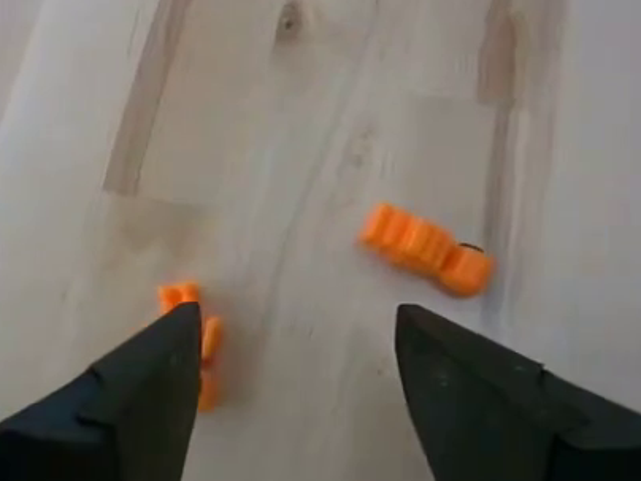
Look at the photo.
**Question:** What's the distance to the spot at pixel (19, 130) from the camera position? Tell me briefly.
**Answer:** The spot at pixel (19, 130) sits about 16.2 cm away.

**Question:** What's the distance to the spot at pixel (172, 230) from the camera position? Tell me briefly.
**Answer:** The spot at pixel (172, 230) sits about 15.3 cm away.

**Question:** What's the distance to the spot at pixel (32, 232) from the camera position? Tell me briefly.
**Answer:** The spot at pixel (32, 232) sits about 15.4 cm away.

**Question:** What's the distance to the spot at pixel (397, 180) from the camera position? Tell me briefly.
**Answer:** The spot at pixel (397, 180) sits about 15.5 cm away.

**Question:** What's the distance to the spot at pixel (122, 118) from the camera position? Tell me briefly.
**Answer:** The spot at pixel (122, 118) sits about 16.2 cm away.

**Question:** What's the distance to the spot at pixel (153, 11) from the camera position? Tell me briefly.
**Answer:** The spot at pixel (153, 11) sits about 17.2 cm away.

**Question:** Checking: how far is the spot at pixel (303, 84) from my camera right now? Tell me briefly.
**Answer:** About 16.3 cm from the camera.

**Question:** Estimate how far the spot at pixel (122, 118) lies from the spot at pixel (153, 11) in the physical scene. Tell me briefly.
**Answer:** Roughly 4.1 cm.

